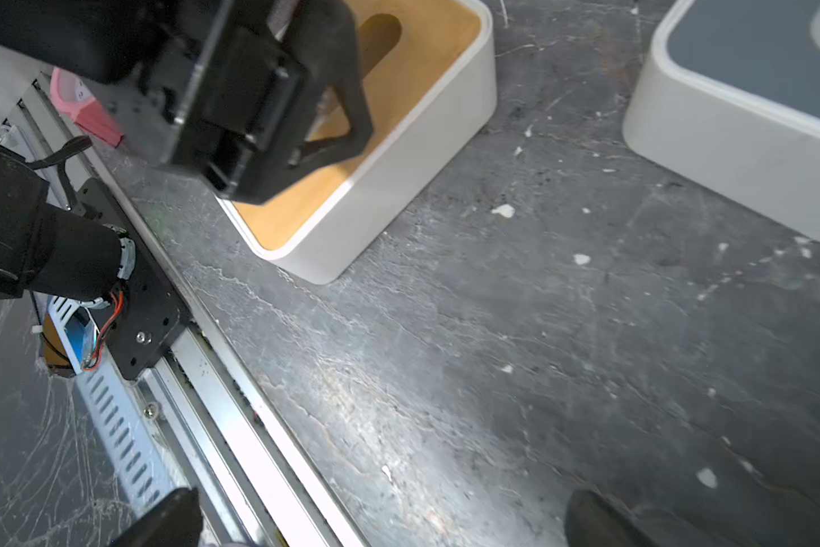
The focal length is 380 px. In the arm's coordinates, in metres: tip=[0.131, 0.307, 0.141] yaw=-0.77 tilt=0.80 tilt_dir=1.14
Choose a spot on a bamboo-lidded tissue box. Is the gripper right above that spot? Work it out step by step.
Bamboo-lidded tissue box: pixel (421, 20)
Spot straight below the gripper: (467, 454)
Offset right in the picture ≈ -0.005 m
Offset up in the picture ≈ 0.213 m
Picture right, in the arm's axes = (cos(yaw), sin(yaw)) = (cos(-0.77), sin(-0.77)) = (0.718, -0.696)
Picture up, in the arm's axes = (-sin(yaw), cos(yaw)) = (0.696, 0.718)
Move = offset right × picture right + offset up × picture up = -0.005 × (0.718, -0.696) + 0.213 × (0.696, 0.718) = (0.145, 0.156) m
Goal = tip + move = (0.131, 0.307) + (0.145, 0.156) = (0.276, 0.463) m
Distance to move = √(0.145² + 0.156²) = 0.213 m
Lined up (within 0.02 m)? 0.213 ≥ 0.02, so no
